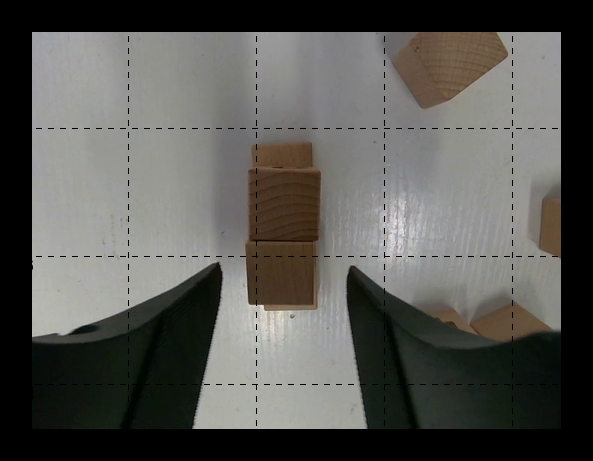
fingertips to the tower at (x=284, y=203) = 3.3 centimetres.
